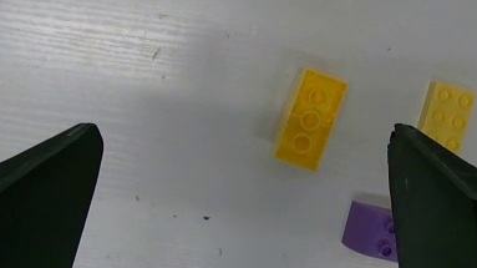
(1) For this image, determine the depth of the yellow lego.
Solution: 32.1 cm
(2) How far is the yellow lego displaced sideways from the gripper fingers?
Solution: right 4.6 cm
